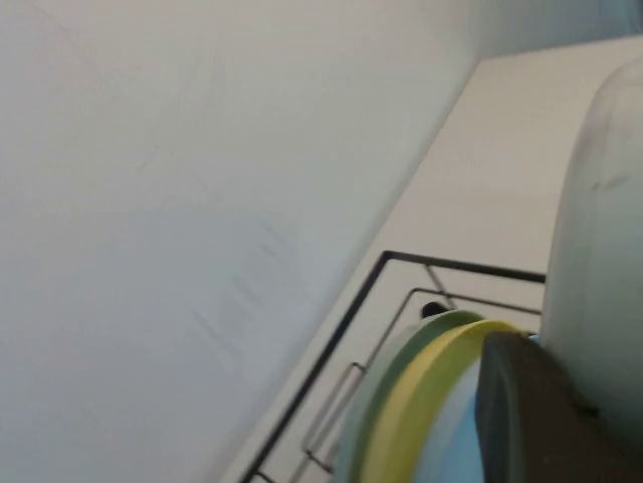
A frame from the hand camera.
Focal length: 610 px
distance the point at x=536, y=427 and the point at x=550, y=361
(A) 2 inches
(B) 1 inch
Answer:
(B)
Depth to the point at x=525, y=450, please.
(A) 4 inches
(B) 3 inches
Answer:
(B)
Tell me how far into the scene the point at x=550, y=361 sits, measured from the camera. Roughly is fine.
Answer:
4 inches
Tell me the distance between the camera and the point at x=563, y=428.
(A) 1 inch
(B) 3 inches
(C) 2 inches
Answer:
(B)
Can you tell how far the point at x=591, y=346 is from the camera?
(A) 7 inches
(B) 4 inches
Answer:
(B)
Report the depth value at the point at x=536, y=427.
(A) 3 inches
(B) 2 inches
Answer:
(A)
